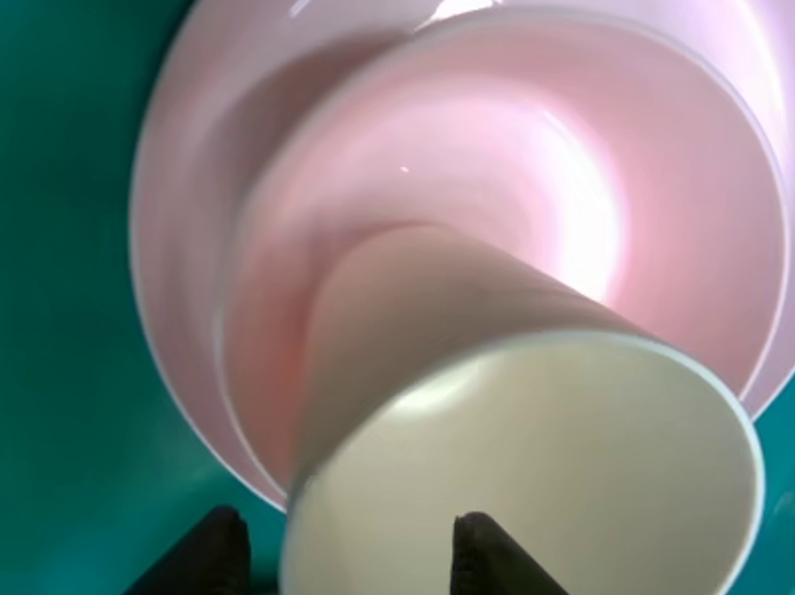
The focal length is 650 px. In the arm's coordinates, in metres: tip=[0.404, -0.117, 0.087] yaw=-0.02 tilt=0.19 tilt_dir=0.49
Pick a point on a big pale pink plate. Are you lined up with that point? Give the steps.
Big pale pink plate: pixel (303, 10)
Spot straight below the gripper: (298, 336)
Error right in the image ≈ 0.002 m
Error up in the image ≈ 0.076 m
Image right, in the arm's axes = (cos(yaw), sin(yaw)) = (cos(-0.02), sin(-0.02)) = (1.000, -0.020)
Image up, in the arm's axes = (-sin(yaw), cos(yaw)) = (0.020, 1.000)
Move = error right · image right + error up · image up = 0.002 · (1.000, -0.020) + 0.076 · (0.020, 1.000) = (0.004, 0.076) m
New position = tip + move = (0.404, -0.117) + (0.004, 0.076) = (0.408, -0.041) m
Length of the move = √(0.004² + 0.076²) = 0.076 m
Lined up (within 0.02 m)? 0.076 ≥ 0.02, so no
